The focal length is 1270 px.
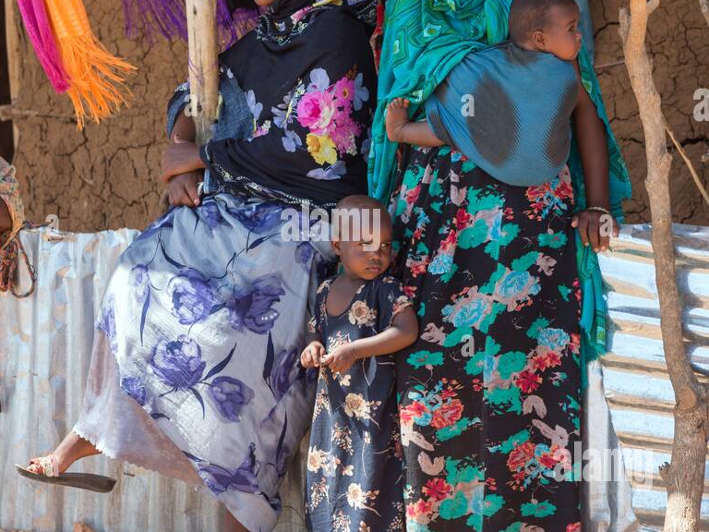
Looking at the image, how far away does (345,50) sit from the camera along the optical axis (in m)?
3.77

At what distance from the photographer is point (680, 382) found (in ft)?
10.6

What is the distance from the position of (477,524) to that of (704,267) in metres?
0.93

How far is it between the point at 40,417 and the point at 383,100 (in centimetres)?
166

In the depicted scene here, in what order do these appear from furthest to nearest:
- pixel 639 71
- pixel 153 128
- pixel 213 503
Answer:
pixel 153 128 → pixel 213 503 → pixel 639 71

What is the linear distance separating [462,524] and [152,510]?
116 centimetres

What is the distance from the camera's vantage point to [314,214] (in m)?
3.77

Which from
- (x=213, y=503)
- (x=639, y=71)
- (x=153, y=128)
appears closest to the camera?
(x=639, y=71)

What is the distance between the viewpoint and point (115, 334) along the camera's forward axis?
3754 millimetres

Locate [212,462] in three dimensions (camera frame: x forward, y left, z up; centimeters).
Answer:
(362, 41, -56)

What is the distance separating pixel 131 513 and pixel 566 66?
2026 millimetres

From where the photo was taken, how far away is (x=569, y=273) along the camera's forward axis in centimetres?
352

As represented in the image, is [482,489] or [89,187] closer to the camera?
[482,489]

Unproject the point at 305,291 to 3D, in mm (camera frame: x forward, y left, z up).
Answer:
(3711, 145, -74)

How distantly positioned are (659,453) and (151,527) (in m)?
1.68

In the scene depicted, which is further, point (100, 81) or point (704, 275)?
point (100, 81)

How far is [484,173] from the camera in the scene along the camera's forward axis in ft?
11.5

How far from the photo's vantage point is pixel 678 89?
4858mm

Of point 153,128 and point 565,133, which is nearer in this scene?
point 565,133

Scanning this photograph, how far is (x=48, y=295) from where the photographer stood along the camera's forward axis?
169 inches

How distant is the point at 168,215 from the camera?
3920 millimetres

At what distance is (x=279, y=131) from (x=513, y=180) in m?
0.76

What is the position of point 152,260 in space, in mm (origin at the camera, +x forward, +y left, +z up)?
(3792, 605, 15)
